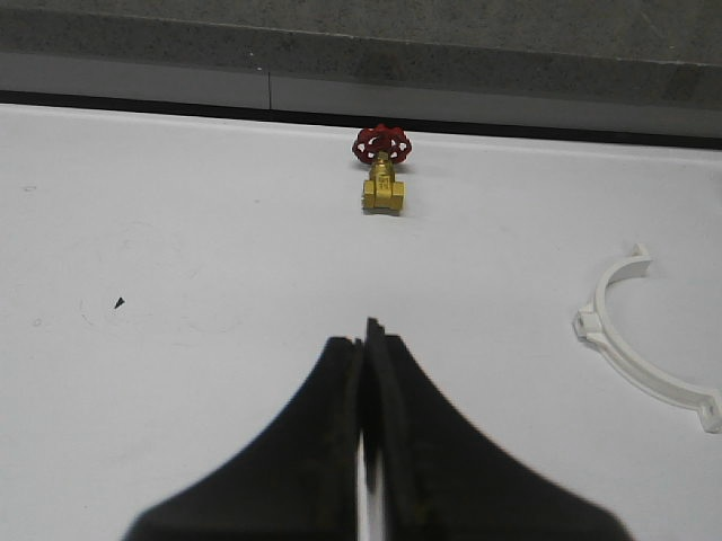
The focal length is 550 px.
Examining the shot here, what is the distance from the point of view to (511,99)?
1.762ft

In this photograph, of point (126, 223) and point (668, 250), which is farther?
point (668, 250)

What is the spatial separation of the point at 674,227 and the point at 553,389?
22.0cm

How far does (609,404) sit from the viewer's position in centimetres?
36.6

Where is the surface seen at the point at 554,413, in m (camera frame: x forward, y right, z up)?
(0.358, 0.124, -0.108)

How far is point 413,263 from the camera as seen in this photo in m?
0.44

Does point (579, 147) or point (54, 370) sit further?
point (579, 147)

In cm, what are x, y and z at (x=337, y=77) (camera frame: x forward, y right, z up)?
(51.7, -2.3, 15.7)

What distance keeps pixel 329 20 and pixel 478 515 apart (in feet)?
1.62

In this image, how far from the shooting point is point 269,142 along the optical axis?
1.731 feet

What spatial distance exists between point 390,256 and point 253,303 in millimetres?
115

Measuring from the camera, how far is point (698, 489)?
1.086 feet

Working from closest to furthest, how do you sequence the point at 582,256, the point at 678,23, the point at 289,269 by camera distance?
the point at 289,269, the point at 582,256, the point at 678,23

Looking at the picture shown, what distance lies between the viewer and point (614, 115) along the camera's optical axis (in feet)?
1.81

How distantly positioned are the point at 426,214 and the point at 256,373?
8.01 inches

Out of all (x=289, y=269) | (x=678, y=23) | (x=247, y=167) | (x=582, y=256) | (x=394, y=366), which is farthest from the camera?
(x=678, y=23)

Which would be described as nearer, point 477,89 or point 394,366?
point 394,366

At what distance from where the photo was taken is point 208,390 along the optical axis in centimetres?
34.9

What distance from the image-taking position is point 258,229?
449 millimetres

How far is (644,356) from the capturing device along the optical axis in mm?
394

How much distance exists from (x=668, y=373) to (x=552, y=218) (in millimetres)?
158

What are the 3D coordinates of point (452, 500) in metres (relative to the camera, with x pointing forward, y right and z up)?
(0.063, 0.010, -0.029)

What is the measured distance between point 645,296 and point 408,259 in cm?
18.6
